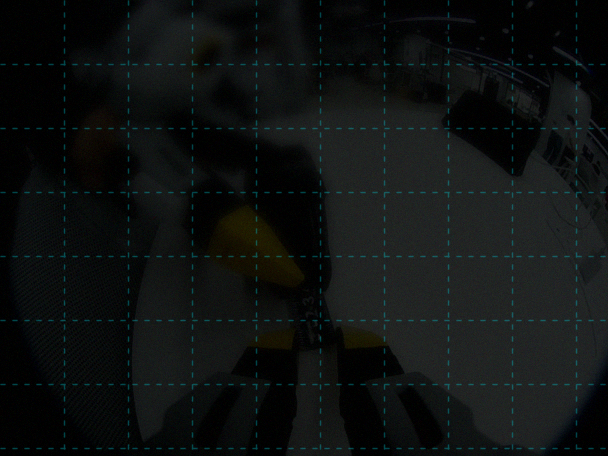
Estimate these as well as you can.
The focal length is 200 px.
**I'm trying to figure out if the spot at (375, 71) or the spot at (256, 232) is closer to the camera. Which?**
spot at (256, 232)

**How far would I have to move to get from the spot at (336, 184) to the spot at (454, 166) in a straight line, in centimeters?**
19.9

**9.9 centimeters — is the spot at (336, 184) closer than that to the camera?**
nope

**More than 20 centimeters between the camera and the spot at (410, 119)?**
yep

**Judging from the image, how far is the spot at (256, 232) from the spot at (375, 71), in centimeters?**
531.5

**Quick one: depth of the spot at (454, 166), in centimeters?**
24.1

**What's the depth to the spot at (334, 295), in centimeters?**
13.9

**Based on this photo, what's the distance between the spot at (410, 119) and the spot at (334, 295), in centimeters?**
45.3

